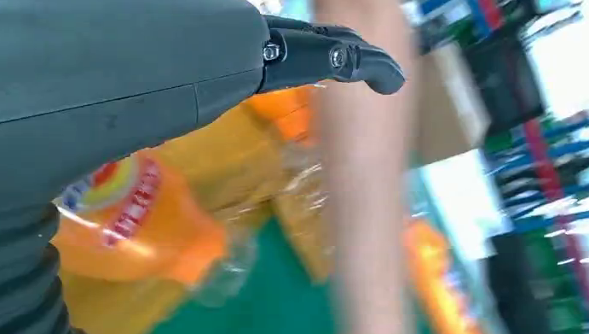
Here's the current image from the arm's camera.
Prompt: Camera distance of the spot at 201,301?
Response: 11.0 inches

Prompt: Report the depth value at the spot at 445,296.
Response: 23.0 inches

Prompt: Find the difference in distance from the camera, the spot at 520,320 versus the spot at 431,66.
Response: 5.0 inches

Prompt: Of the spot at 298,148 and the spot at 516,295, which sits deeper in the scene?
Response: the spot at 516,295

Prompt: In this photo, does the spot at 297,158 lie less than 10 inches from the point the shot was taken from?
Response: nope

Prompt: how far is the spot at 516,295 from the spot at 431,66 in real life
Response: 20.9 inches

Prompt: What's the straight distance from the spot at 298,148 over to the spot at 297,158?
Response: 0.6 inches

